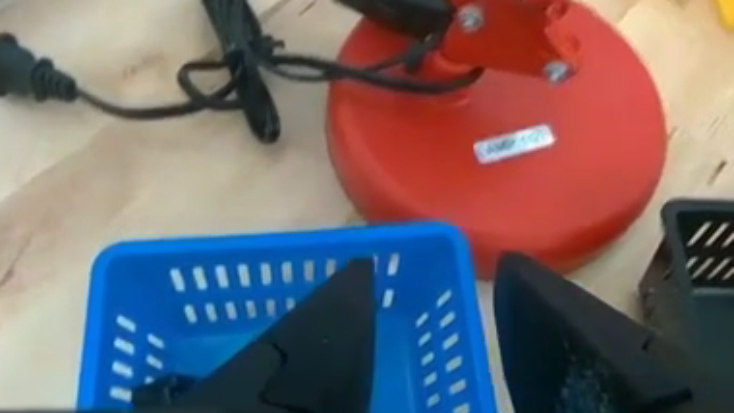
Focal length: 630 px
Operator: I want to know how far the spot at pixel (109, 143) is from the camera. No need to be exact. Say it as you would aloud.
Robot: Two hundred sixty-eight millimetres
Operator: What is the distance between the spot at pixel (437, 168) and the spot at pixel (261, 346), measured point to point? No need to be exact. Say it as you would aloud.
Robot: One hundred seventy-eight millimetres
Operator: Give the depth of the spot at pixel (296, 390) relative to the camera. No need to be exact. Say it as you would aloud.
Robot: Sixty-three millimetres
